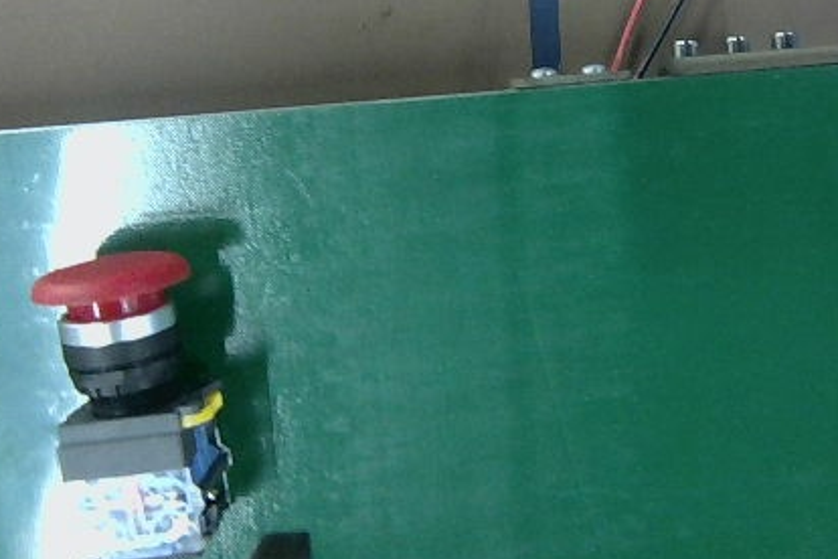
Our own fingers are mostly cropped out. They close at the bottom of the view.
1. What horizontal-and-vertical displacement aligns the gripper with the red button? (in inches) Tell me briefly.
4.7 inches left and 1.2 inches up, then it's aligned.
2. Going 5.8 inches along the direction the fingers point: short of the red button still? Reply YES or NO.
NO
